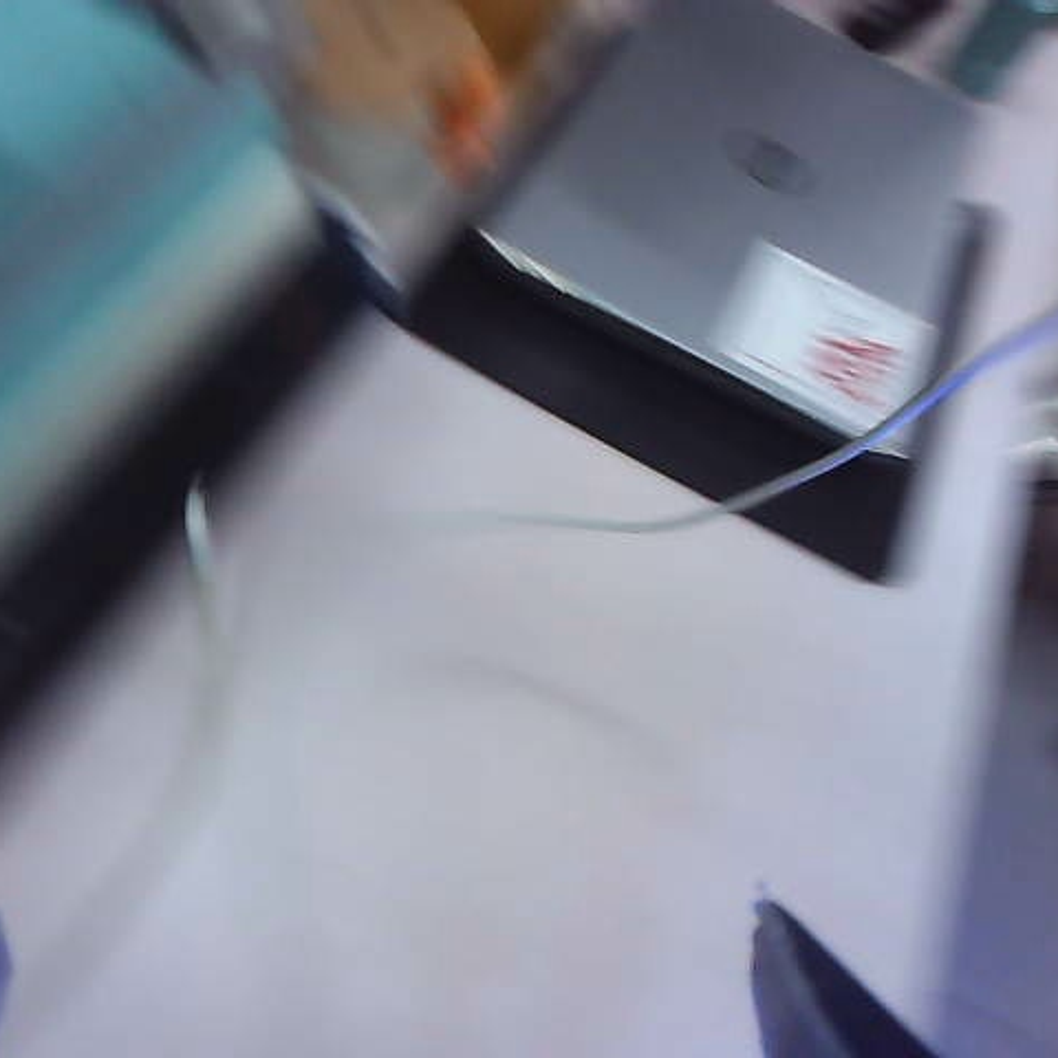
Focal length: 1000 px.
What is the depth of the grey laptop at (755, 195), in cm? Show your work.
True span ≈ 22.1 cm
Opposite edges: (579, 105), (940, 290)
Span in pixels = √((940 - 579)² + (290 - 105)²) = 406 px
Depth = focal length × true span / span in pixels = 1000 × 22.1 / 406 = 54.4 cm
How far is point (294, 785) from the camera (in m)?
0.359
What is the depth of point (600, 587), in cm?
42.8
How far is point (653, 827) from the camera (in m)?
0.380
